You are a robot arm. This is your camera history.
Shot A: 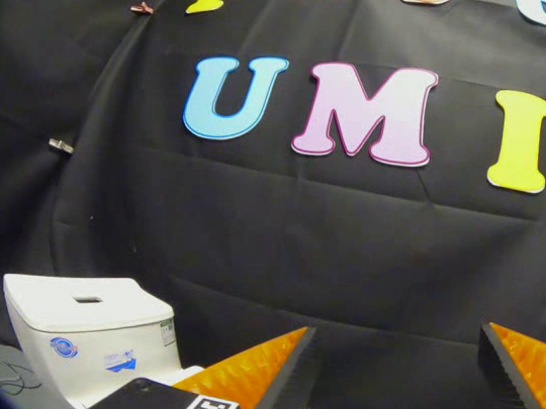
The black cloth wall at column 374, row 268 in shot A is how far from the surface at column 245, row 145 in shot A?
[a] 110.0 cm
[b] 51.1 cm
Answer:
b
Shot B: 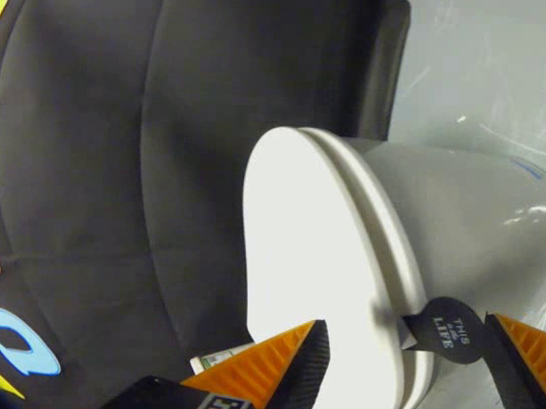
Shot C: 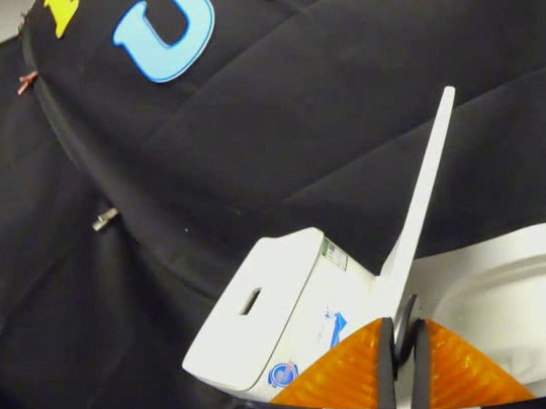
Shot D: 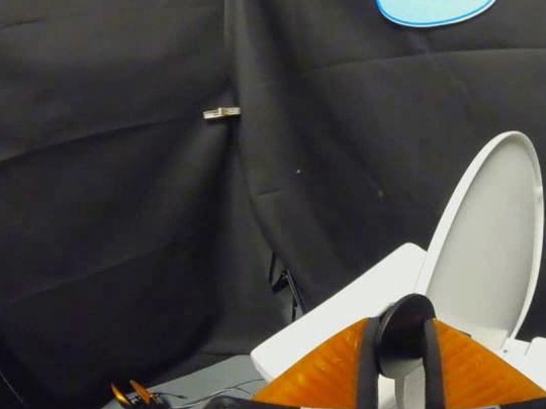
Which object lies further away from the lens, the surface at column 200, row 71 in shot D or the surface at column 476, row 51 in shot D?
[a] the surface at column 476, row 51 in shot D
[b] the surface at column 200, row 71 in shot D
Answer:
b
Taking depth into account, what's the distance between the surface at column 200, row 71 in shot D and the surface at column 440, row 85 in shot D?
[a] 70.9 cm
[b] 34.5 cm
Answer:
a
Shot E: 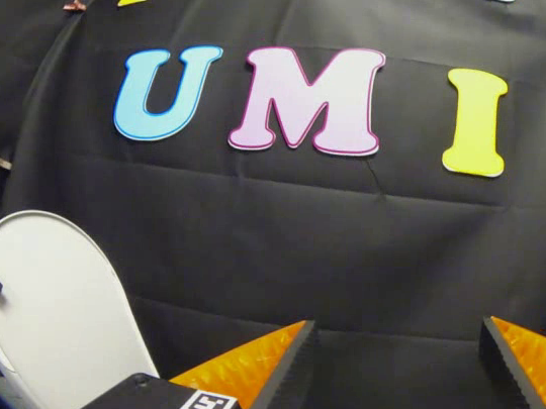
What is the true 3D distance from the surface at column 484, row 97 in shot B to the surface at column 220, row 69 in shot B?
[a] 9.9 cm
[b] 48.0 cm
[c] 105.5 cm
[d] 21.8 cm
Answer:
b
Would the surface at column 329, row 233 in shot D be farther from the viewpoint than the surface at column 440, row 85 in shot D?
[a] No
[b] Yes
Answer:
b
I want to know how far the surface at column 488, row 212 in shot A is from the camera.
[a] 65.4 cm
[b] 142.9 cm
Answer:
a
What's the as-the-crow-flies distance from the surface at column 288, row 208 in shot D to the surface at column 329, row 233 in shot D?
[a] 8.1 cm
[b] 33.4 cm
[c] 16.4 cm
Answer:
c
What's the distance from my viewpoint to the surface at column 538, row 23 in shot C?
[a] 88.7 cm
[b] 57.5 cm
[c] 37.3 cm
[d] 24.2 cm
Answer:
c
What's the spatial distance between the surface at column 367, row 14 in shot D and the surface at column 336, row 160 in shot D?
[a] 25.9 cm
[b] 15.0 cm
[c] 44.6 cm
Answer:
c
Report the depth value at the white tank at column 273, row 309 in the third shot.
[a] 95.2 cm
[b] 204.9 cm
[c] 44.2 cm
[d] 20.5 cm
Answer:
c
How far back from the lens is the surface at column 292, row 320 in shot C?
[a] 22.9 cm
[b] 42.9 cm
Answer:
b
